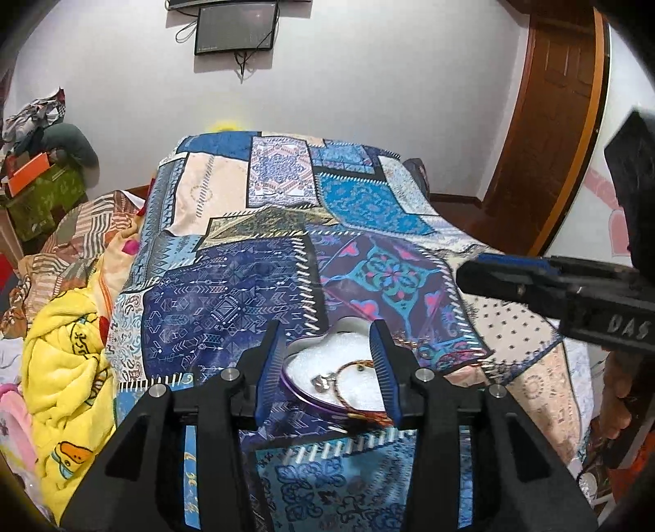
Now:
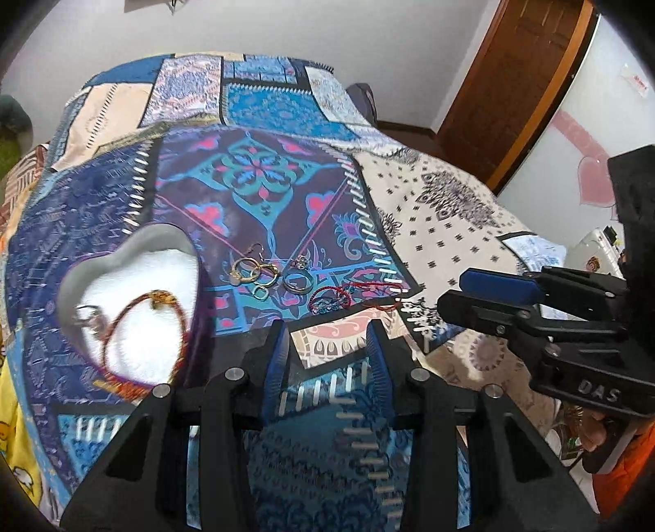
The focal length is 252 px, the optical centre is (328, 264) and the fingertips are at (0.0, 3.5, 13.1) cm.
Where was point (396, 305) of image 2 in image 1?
[479, 364]
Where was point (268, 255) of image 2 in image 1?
[407, 335]
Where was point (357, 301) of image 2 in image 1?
[459, 362]
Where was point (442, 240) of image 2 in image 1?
[505, 320]
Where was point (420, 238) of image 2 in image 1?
[491, 319]
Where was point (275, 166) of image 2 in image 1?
[402, 272]
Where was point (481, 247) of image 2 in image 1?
[529, 322]
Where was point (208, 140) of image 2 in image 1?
[350, 247]
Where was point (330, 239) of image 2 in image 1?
[440, 324]
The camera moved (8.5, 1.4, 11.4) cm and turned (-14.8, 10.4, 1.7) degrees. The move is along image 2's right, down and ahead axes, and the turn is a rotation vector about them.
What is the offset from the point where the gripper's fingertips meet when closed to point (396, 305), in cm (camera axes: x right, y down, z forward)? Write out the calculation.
Match in image 1: (479, 364)
Lens distortion: too large to triangulate
Depth ≈ 19.0 cm
Right of the camera ≈ 5.3 cm
Down from the camera ≈ 3.3 cm
From the fingertips = (right, down, depth) - fingertips = (5.3, 3.3, 19.0) - (0.0, 3.5, 13.1) = (5.3, -0.2, 5.9) cm
Would closing now pinch that exact spot? no
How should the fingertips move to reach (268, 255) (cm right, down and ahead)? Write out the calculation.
Match in image 1: (407, 335)
Lens distortion: too large to triangulate
Depth ≈ 18.3 cm
Right of the camera ≈ -4.5 cm
Down from the camera ≈ -0.7 cm
From the fingertips = (right, down, depth) - fingertips = (-4.5, -0.7, 18.3) - (0.0, 3.5, 13.1) = (-4.5, -4.2, 5.2) cm
Would closing now pinch that exact spot? no
